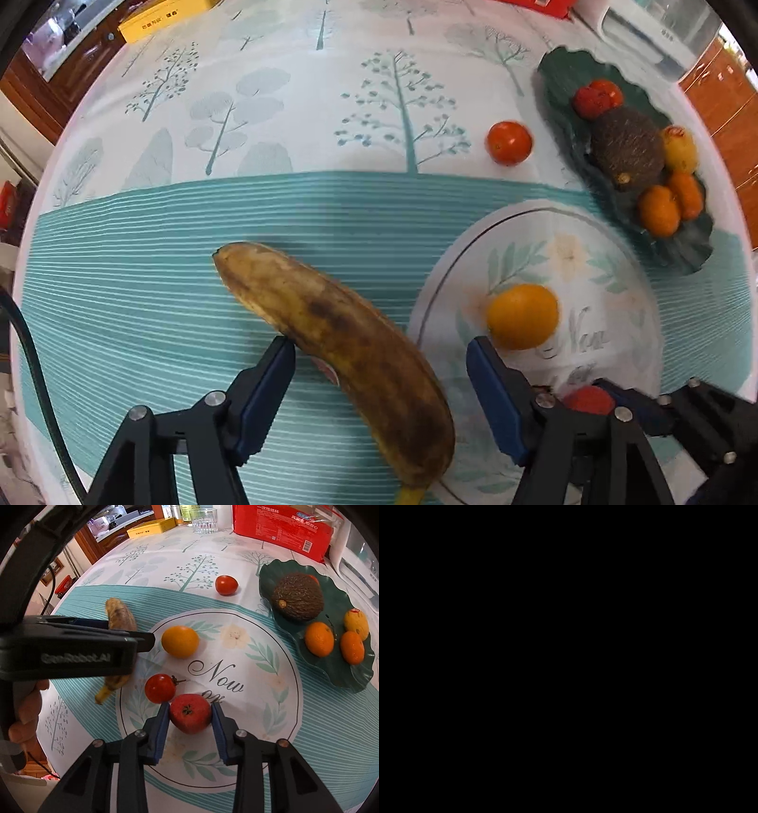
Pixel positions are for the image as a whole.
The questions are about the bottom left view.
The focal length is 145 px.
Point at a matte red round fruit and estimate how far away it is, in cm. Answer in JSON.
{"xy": [190, 714], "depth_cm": 10.1}
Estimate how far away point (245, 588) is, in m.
0.175
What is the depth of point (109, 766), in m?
0.057
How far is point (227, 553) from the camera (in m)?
0.218
